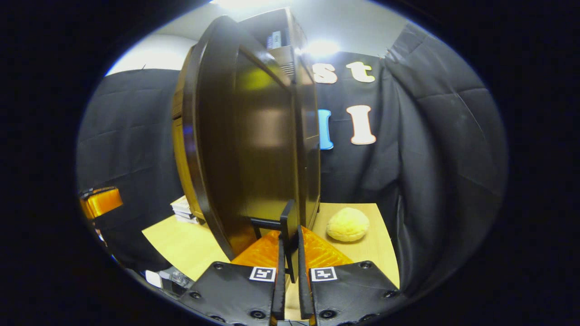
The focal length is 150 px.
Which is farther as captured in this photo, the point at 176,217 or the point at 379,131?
the point at 379,131

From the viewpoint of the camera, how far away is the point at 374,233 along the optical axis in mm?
489

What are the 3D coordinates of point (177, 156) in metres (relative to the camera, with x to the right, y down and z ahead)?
(-0.482, -0.047, 0.482)

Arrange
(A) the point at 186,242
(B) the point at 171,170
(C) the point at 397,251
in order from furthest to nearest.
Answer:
(B) the point at 171,170
(C) the point at 397,251
(A) the point at 186,242

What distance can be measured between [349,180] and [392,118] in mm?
582

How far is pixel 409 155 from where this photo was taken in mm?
645

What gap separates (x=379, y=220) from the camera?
22.54 inches

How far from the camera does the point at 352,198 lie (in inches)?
36.94

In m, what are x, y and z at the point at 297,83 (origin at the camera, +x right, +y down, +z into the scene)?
(0.015, -0.214, 0.284)

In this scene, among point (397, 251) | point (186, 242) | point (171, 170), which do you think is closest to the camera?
point (186, 242)

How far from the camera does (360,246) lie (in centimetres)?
43.7

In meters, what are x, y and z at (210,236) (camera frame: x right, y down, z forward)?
(-0.384, 0.377, 0.543)

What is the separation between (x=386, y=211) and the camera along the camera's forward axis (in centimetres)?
83.8

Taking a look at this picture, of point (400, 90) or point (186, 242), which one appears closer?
point (186, 242)

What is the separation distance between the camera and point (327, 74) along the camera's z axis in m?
0.843

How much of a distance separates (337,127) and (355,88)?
1.228 feet

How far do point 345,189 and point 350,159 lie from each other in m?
0.242

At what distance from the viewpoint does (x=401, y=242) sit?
23.72 inches

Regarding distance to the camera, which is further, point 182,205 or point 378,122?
point 378,122

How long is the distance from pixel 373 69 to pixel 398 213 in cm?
118.8

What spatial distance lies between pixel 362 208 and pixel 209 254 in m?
0.808

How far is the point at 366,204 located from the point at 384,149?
42.5cm

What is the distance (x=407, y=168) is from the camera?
0.665 metres
